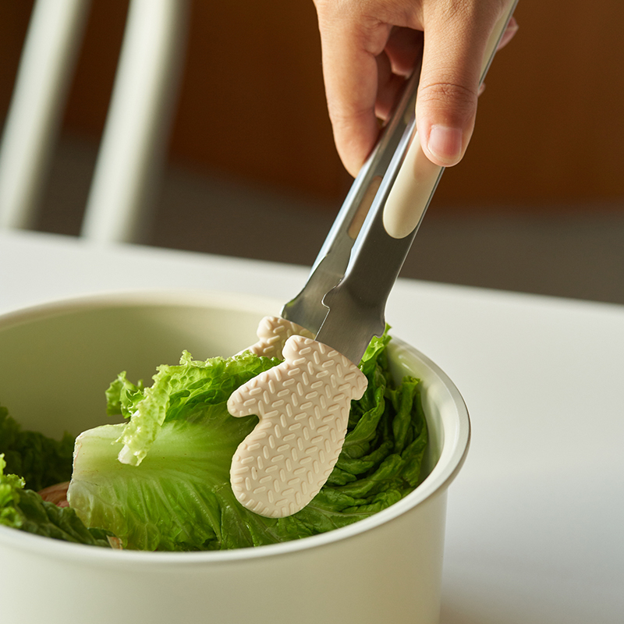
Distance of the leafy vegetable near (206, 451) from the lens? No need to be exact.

~37cm.

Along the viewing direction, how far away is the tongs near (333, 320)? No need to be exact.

~38cm.

